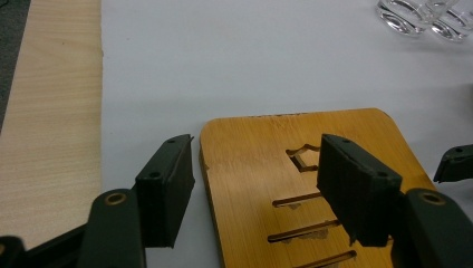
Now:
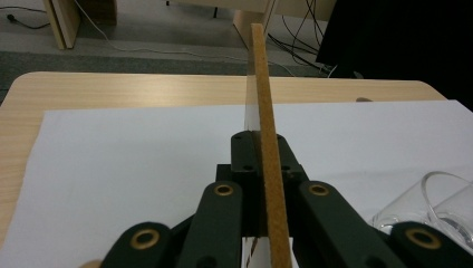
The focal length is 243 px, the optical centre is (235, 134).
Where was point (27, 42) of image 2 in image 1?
out of view
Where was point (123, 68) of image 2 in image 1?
out of view
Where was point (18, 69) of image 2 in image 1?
out of view
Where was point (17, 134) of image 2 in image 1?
out of view
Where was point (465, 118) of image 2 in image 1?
out of view
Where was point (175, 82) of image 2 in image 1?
out of view
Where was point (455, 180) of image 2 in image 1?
out of view
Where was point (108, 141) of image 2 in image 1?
out of view
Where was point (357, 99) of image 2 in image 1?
out of view
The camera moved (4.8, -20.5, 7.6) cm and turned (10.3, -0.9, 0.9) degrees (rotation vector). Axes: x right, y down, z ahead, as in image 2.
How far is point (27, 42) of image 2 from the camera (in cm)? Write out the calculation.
Match in image 1: out of view, so can't triangulate
Estimated depth: about 134.1 cm
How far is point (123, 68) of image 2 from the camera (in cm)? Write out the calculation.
Match in image 1: out of view, so can't triangulate
Estimated depth: about 137.5 cm
